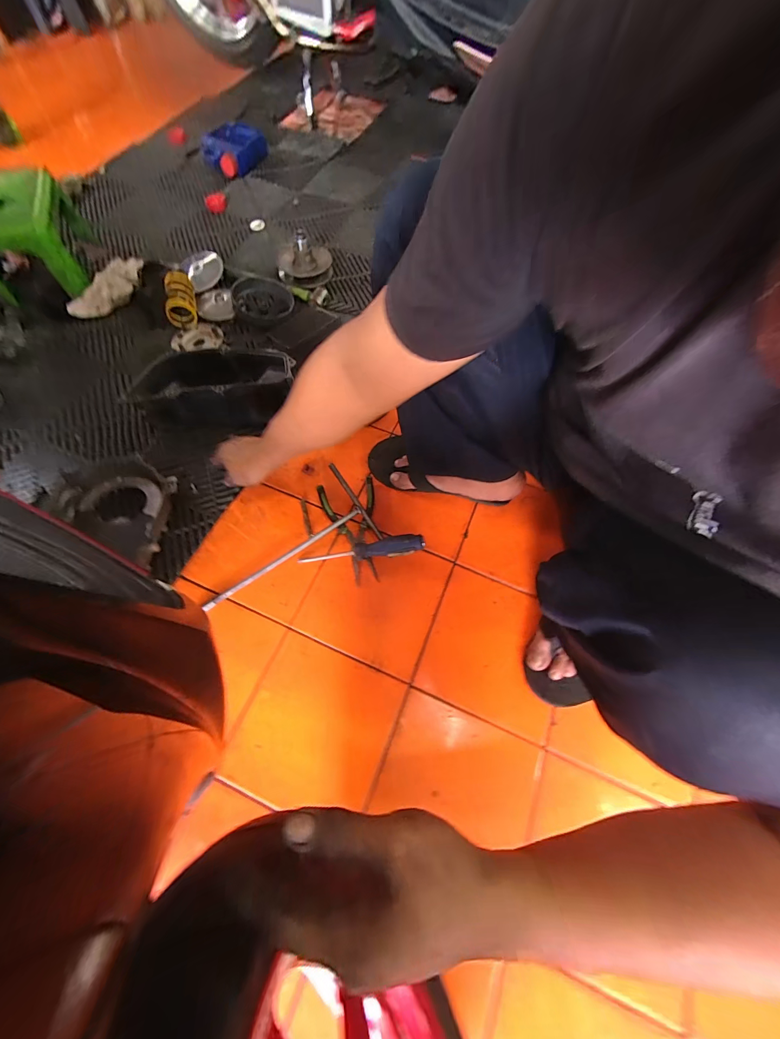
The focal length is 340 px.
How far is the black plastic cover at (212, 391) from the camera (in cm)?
62.7
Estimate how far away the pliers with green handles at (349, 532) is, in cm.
57.8
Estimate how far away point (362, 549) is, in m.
0.536
